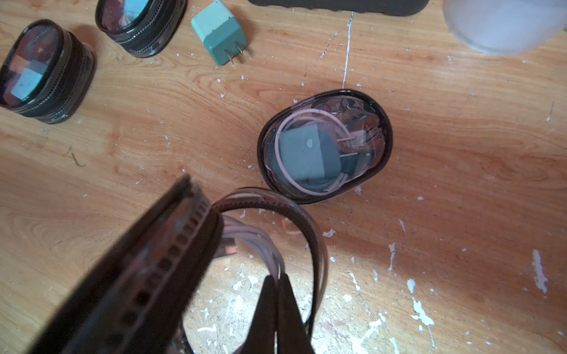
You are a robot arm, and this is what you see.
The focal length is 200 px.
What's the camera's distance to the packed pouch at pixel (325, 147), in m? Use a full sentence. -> The packed pouch at pixel (325, 147) lies at roughly 0.155 m from the camera.
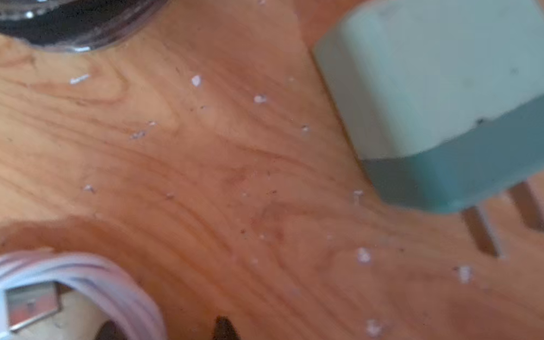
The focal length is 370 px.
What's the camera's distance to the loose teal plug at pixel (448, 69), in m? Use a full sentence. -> The loose teal plug at pixel (448, 69) lies at roughly 0.104 m from the camera.
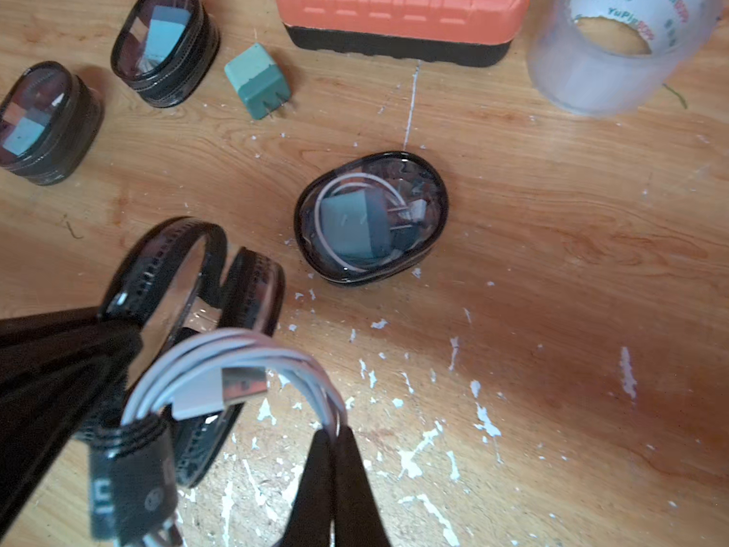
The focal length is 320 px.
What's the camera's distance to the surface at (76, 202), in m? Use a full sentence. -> The surface at (76, 202) lies at roughly 0.267 m from the camera.
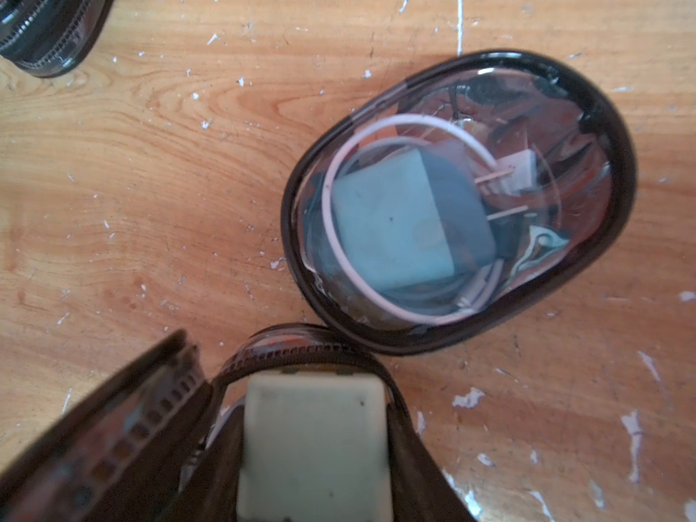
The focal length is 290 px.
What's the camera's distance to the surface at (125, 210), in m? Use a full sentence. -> The surface at (125, 210) lies at roughly 0.146 m from the camera.
